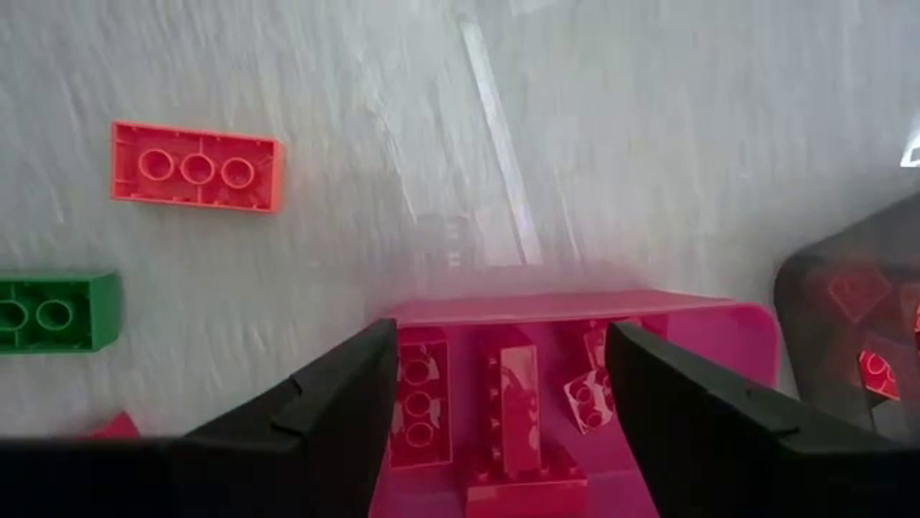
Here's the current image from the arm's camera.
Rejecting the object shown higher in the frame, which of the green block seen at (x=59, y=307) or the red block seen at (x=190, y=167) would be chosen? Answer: the green block
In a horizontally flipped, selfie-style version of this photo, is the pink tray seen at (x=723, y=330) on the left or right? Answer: left
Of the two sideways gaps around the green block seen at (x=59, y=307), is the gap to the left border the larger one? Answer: no
